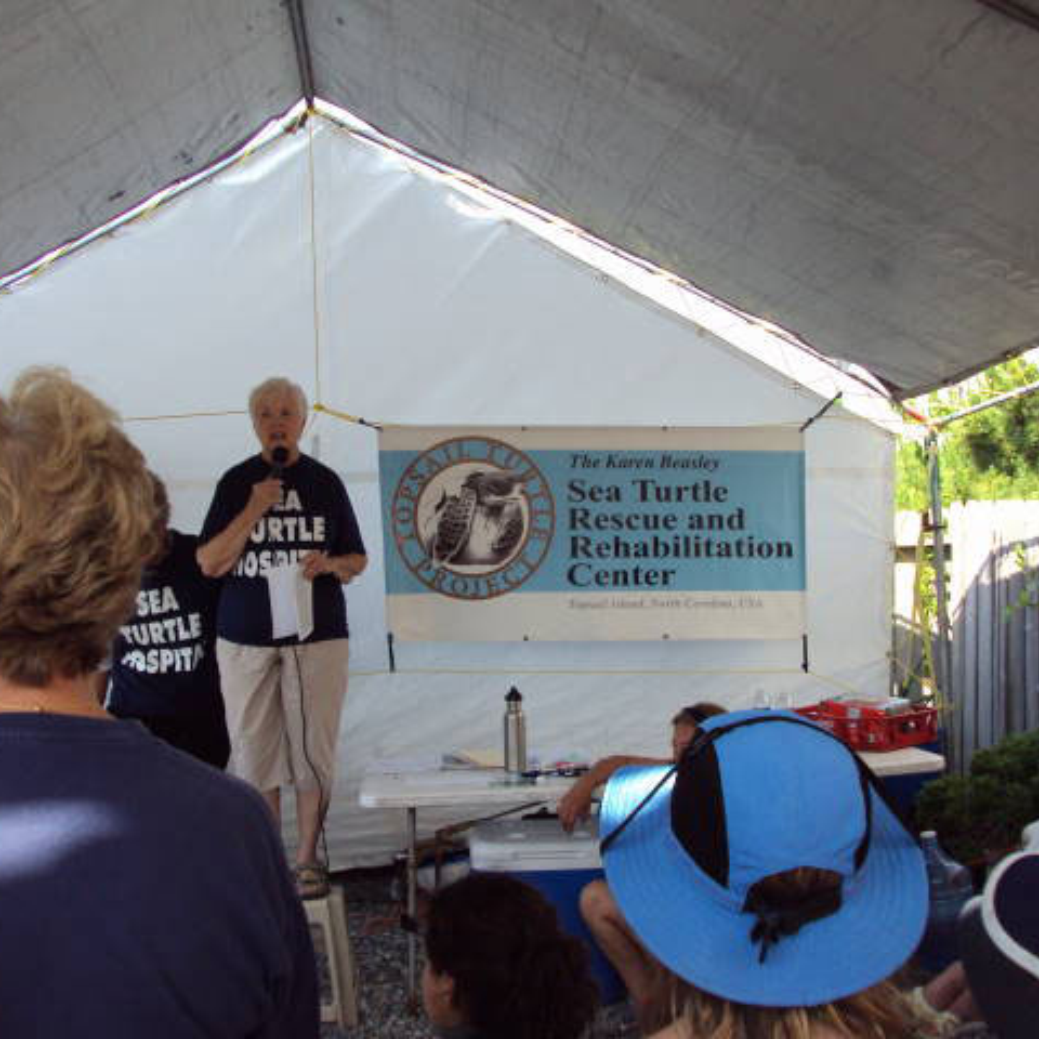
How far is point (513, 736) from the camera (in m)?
3.514
